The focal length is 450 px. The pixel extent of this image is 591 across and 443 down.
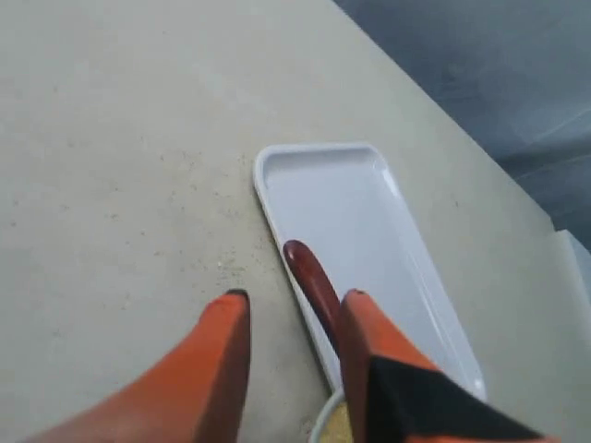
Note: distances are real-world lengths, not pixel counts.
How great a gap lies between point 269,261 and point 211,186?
5.8 centimetres

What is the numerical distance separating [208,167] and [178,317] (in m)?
0.09

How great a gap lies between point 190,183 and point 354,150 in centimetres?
18.3

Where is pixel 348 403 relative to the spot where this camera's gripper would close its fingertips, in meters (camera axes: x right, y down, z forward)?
(0.011, 0.016, -0.012)

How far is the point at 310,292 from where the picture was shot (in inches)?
7.85

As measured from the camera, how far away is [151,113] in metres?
0.26

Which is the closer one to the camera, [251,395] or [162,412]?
[162,412]

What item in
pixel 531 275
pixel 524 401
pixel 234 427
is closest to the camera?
pixel 234 427

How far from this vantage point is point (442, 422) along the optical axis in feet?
0.21

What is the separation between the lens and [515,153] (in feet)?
2.89

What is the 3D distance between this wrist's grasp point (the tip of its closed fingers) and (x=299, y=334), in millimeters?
166

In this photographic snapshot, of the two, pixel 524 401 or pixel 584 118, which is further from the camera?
pixel 584 118

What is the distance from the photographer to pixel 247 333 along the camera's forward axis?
0.358 feet

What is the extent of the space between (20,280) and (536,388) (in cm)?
54.0

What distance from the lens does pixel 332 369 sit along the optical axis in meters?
0.27

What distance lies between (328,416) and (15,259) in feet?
0.47

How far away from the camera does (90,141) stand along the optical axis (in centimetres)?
22.6

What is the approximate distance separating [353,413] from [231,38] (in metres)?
0.31

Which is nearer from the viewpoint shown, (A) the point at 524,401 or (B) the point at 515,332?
(A) the point at 524,401

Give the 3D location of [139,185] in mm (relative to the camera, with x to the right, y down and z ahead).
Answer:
(-80, -8, 236)

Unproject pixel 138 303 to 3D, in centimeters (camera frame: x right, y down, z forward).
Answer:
(-7.1, 4.7, 21.1)

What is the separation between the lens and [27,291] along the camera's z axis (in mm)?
179

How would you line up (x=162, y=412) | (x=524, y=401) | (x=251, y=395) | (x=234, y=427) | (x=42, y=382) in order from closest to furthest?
(x=162, y=412), (x=234, y=427), (x=42, y=382), (x=251, y=395), (x=524, y=401)

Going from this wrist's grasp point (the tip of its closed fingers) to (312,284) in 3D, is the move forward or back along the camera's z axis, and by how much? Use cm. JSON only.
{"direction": "forward", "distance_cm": 8.0}

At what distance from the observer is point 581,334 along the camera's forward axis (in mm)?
733

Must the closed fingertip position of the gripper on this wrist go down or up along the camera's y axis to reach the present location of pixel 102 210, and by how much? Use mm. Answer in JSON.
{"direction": "up", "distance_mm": 27}

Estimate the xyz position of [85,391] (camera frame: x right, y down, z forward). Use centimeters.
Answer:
(-8.2, 7.5, 18.0)
